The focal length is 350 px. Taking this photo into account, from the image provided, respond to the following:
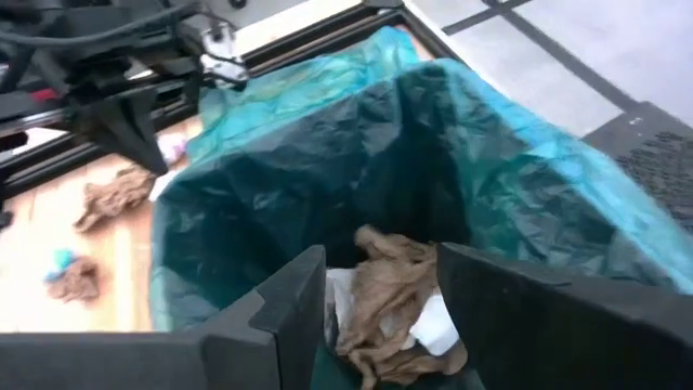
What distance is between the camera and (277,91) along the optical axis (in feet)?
1.790

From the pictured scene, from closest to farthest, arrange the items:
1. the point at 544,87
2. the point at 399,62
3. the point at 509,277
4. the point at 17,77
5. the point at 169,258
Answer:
1. the point at 509,277
2. the point at 169,258
3. the point at 17,77
4. the point at 399,62
5. the point at 544,87

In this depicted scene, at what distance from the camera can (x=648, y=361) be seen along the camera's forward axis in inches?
1.79

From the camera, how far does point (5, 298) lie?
18.40 inches

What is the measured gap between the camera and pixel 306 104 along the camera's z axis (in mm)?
520

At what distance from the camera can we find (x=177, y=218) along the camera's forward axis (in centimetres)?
19.5

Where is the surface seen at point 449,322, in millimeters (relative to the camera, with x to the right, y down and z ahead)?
(74, 90, 252)

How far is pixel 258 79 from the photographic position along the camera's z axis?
1.875 ft

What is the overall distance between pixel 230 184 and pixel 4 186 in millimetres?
587

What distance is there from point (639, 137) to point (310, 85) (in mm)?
584

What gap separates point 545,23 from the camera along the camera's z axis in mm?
1610

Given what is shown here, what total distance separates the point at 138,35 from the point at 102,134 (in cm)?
9.5

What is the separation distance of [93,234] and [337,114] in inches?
18.38

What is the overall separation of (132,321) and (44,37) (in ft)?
1.018

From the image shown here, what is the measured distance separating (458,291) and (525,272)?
0.087 ft

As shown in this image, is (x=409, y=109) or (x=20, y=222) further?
(x=20, y=222)

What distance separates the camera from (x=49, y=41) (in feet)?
0.882

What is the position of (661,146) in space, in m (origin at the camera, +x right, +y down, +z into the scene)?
(0.540, -0.088, 0.598)

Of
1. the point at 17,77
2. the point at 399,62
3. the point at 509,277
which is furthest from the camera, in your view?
the point at 399,62

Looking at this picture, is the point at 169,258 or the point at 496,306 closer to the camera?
the point at 496,306

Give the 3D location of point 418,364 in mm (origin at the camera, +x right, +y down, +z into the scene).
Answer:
(52, 124, 258)

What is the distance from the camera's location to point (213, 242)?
0.702ft

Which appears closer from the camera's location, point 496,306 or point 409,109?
point 496,306
